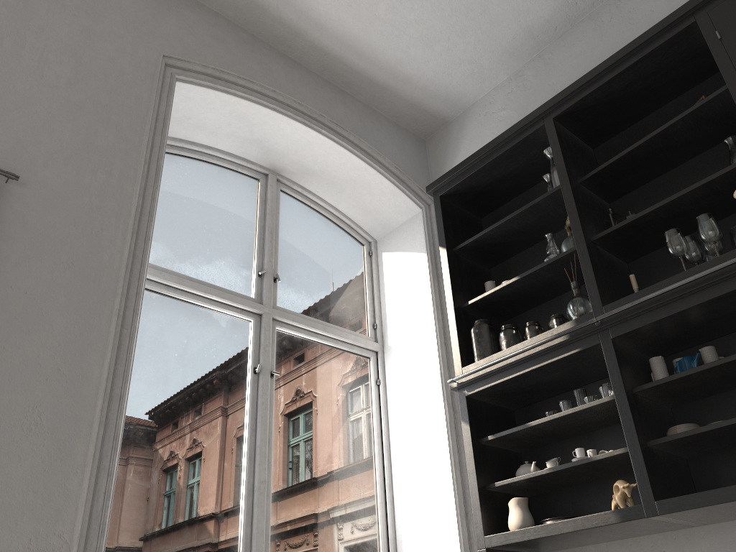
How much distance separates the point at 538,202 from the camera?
326cm

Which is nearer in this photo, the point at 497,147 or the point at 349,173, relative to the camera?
the point at 497,147

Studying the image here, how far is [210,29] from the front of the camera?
3.62 meters

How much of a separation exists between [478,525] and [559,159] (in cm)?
178

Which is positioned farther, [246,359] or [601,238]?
[246,359]

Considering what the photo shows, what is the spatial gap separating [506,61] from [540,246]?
137cm

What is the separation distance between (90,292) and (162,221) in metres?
1.07

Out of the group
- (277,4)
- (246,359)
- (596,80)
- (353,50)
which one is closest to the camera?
(596,80)

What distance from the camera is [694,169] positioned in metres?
2.99

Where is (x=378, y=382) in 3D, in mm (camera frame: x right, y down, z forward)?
(66, 635, 4024)

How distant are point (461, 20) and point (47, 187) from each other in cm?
257

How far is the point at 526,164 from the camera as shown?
357 centimetres

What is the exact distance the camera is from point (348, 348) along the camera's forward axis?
4.00 meters

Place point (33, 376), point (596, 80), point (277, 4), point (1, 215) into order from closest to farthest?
1. point (33, 376)
2. point (1, 215)
3. point (596, 80)
4. point (277, 4)

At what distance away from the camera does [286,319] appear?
3715 millimetres

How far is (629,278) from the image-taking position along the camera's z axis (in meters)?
3.05

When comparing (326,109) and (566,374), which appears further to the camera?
(326,109)

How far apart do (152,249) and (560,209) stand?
215cm

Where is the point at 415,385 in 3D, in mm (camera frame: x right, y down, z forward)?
(287, 626, 3830)

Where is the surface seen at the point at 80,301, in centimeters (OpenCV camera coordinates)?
(-110, 8, 243)

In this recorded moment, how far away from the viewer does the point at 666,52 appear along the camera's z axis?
9.66 feet

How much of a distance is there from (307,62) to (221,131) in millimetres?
770

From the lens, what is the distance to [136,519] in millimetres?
2736
